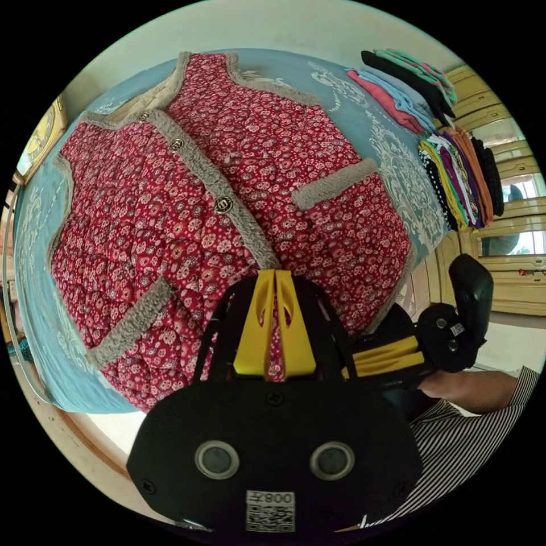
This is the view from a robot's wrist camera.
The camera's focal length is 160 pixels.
| the red printed jacket seen at 227,187 depth (from camera) | 185 mm. |
| lens-to-blue patterned bedspread seen at 392,170 distance | 311 mm. |
| spatial distance the red printed jacket seen at 227,187 to the blue patterned bedspread seen at 392,170 | 447 mm. |
| distance from camera to the surface at 264,135 | 201 mm. |
